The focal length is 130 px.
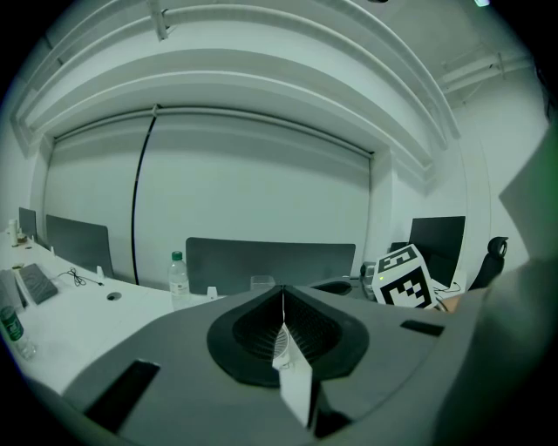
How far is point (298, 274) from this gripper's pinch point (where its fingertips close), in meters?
0.503

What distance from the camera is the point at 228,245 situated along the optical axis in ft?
1.550

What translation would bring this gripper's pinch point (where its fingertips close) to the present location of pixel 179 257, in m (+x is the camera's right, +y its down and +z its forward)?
(-0.319, 0.058, 0.228)

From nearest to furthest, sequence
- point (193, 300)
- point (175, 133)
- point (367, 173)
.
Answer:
point (193, 300), point (175, 133), point (367, 173)

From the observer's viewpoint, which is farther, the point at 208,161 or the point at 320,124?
the point at 320,124

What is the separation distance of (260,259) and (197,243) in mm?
248

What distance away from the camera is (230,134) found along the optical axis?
27.80 inches

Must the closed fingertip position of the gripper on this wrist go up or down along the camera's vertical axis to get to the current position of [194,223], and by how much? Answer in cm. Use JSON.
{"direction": "up", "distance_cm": 4.1}

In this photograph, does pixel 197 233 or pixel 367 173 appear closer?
pixel 197 233

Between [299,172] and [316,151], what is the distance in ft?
0.767

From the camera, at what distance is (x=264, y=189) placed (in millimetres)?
782

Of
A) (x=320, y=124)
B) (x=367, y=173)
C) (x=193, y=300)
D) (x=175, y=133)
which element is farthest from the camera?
(x=367, y=173)

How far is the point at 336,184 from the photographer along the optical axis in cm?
92.4

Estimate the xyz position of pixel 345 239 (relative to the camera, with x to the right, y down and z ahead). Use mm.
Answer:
(511, 148, 972)

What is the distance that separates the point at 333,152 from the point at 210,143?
0.867m

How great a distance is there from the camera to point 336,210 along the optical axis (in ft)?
3.066

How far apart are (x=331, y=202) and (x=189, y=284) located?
3.149 feet

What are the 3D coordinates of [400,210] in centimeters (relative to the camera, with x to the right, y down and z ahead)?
(102.0, -9.3, 89.3)

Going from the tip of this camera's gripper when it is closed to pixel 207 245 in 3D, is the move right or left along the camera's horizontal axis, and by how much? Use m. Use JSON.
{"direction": "left", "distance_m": 0.278}

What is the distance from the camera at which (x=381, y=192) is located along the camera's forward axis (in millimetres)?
933

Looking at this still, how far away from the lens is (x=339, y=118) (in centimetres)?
70.2

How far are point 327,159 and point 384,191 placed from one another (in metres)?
0.548

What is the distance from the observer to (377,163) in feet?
3.186

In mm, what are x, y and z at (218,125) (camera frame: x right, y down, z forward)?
(-394, -604, 680)

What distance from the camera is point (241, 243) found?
0.487 m

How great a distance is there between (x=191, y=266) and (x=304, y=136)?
101.8cm

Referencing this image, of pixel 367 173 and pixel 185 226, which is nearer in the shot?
pixel 185 226
